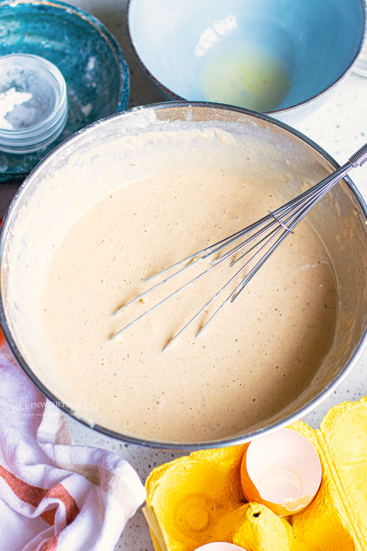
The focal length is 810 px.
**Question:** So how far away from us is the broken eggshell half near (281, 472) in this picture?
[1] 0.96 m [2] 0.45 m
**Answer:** 2

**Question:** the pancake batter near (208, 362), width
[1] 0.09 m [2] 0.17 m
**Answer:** 2

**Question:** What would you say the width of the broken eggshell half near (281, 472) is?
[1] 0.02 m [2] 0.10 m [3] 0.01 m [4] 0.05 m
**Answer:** 4

